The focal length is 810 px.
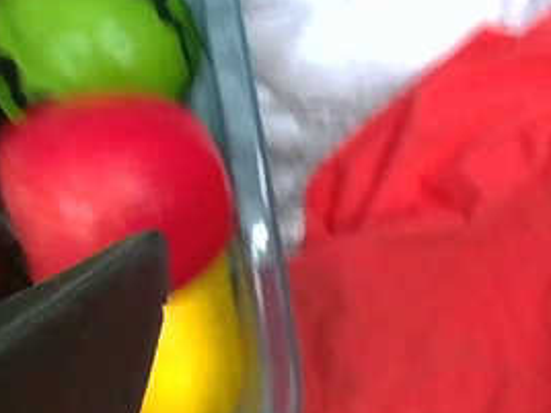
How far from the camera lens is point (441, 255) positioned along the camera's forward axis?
357 millimetres

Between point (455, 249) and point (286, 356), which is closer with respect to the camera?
point (286, 356)

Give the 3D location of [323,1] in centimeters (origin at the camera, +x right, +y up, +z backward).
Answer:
(2.3, 9.9, -38.3)

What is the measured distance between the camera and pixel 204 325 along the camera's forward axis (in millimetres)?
317

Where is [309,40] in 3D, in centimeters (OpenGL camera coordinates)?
(1.6, 7.9, -38.2)

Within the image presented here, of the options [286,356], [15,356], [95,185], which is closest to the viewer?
[15,356]

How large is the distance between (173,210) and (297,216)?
0.386 ft

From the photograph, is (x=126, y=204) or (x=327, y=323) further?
(x=327, y=323)

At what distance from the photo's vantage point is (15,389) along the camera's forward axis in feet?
0.341

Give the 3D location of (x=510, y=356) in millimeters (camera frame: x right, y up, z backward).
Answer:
(107, -69, -361)

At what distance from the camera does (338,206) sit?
0.363m

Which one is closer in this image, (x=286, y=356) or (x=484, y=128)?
(x=286, y=356)

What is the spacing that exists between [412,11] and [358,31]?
2.8 centimetres

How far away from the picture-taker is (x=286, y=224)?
0.377 meters

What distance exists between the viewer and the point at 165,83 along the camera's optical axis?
31.6 cm

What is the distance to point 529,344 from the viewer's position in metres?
0.361

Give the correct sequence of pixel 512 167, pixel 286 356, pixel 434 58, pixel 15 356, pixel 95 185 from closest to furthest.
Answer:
pixel 15 356 → pixel 95 185 → pixel 286 356 → pixel 512 167 → pixel 434 58

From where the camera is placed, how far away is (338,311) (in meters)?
0.359

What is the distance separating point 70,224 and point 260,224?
0.224ft

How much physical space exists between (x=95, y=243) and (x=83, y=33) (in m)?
0.088

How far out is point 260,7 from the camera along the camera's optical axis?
0.385m

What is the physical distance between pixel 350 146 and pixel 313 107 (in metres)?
0.027

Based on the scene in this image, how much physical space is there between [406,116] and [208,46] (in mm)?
102
